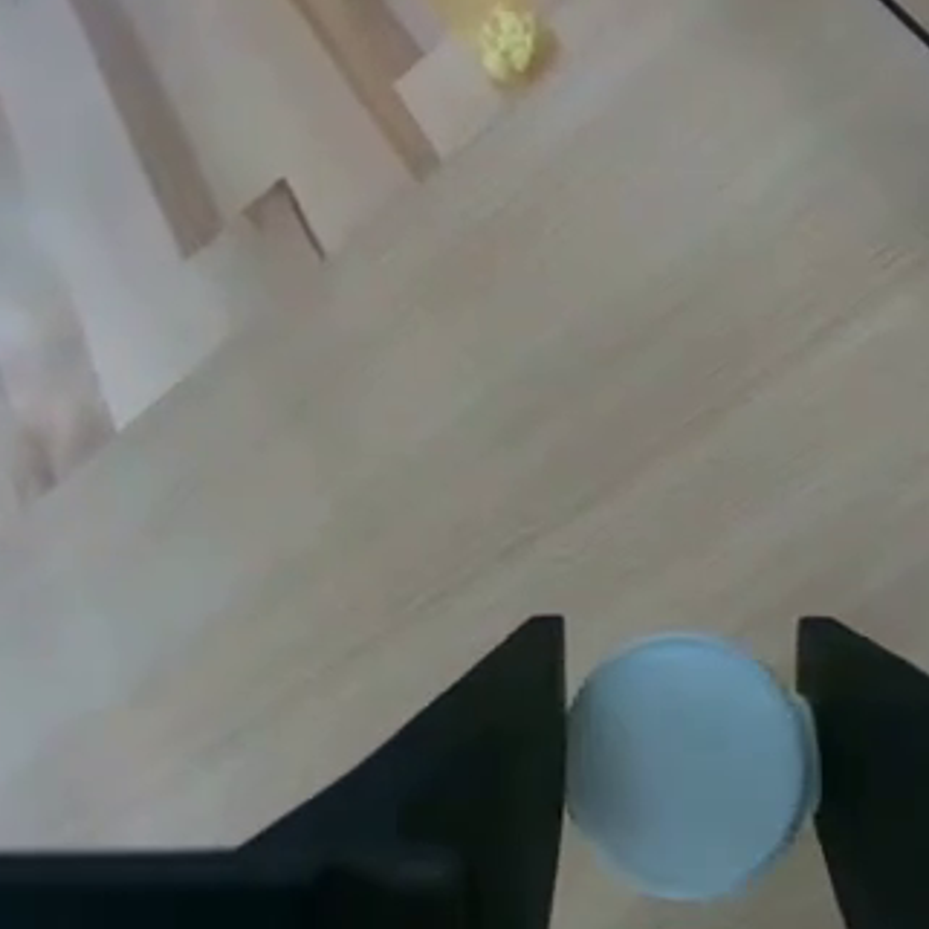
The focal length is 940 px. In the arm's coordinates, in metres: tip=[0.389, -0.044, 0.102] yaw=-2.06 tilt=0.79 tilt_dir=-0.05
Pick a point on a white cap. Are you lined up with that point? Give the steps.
White cap: pixel (675, 768)
Spot straight below the gripper: (685, 658)
Error right in the image ≈ 0.003 m
Error up in the image ≈ -0.013 m
Image right, in the arm's axes = (cos(yaw), sin(yaw)) = (cos(-2.06), sin(-2.06)) = (-0.470, -0.883)
Image up, in the arm's axes = (-sin(yaw), cos(yaw)) = (0.883, -0.470)
Move = error right · image right + error up · image up = 0.003 · (-0.470, -0.883) + (-0.013) · (0.883, -0.470) = (-0.013, 0.003) m
Goal = tip + move = (0.389, -0.044) + (-0.013, 0.003) = (0.376, -0.041) m
Length of the move = √((-0.013)² + 0.003²) = 0.013 m
Lined up (within 0.02 m)? 0.013 < 0.02, so yes
